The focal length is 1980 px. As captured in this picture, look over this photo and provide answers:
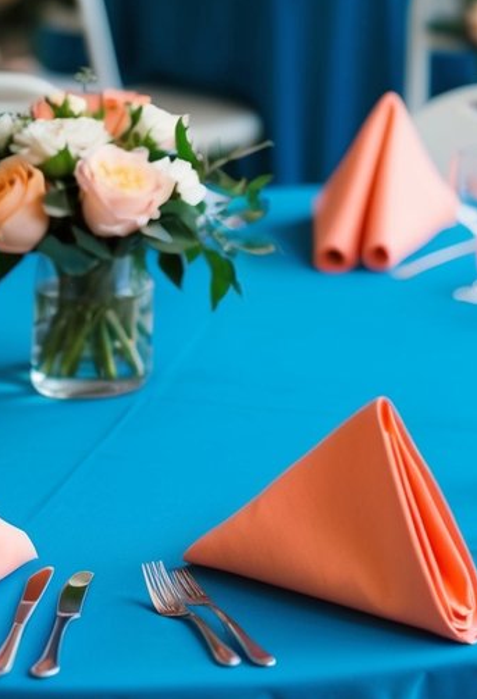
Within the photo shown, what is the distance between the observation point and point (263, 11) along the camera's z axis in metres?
4.65

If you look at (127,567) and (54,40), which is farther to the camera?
(54,40)

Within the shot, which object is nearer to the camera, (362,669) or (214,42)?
(362,669)

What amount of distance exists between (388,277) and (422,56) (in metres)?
1.79

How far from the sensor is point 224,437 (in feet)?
6.81

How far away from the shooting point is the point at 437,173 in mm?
2884

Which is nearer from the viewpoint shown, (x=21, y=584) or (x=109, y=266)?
(x=21, y=584)

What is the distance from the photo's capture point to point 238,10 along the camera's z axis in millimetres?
4719

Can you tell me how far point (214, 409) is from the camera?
2151 millimetres

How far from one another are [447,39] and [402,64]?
315 mm

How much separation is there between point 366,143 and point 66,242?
76 centimetres

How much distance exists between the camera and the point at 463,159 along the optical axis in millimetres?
2431

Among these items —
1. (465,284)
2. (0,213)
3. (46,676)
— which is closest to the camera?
(46,676)

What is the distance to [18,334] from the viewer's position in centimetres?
239

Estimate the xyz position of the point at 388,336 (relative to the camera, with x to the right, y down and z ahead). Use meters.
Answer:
(0.18, -0.02, 2.37)

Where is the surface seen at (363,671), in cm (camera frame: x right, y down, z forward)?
(10, 26, 161)

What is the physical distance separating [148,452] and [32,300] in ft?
1.81

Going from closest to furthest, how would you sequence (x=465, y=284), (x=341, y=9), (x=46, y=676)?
(x=46, y=676)
(x=465, y=284)
(x=341, y=9)

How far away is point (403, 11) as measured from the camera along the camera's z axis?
4.54 metres

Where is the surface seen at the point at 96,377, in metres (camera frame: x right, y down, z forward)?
(-0.16, 0.03, 2.19)

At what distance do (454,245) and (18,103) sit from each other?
839 millimetres

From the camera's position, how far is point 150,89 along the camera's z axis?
5038 millimetres

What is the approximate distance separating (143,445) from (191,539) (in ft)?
0.72
